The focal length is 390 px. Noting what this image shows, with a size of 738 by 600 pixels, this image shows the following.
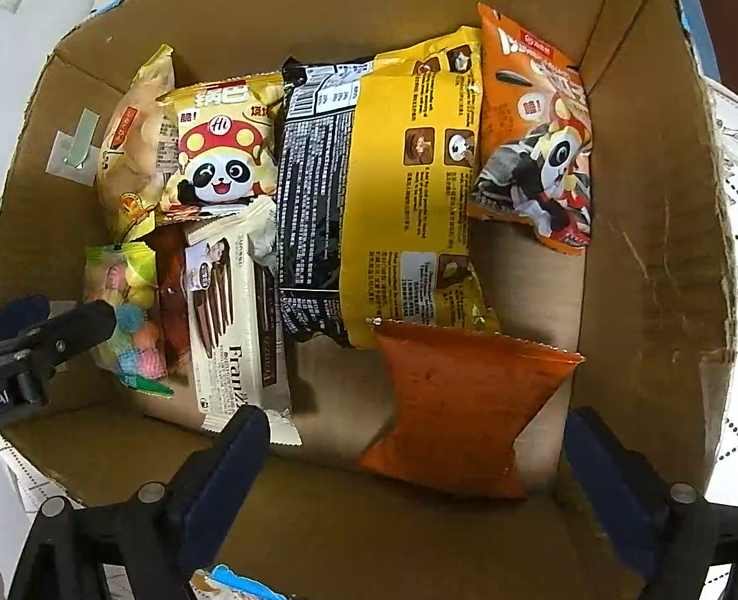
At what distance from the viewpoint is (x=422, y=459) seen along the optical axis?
0.165m

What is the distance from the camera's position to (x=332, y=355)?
0.208 metres

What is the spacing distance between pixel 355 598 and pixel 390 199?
0.152m

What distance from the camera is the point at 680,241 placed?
0.314 ft

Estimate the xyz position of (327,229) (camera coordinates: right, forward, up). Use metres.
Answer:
(-0.019, 0.176, 0.031)

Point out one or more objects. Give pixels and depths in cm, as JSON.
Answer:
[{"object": "cardboard box", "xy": [662, 174], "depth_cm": 10.4}]

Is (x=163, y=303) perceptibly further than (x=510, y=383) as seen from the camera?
Yes

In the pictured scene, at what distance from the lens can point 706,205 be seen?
0.081 metres

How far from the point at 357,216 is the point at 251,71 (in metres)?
0.140

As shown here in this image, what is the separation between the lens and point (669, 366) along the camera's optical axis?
9.9 centimetres

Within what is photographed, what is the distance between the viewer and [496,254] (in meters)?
0.187

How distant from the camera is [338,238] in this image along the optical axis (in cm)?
17.4

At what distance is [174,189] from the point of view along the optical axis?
0.625 ft

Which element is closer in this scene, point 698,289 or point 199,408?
point 698,289

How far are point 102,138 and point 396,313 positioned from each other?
0.258 metres

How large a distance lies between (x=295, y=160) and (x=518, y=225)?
115mm

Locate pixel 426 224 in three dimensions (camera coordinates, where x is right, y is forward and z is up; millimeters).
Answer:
(23, 158, 31)
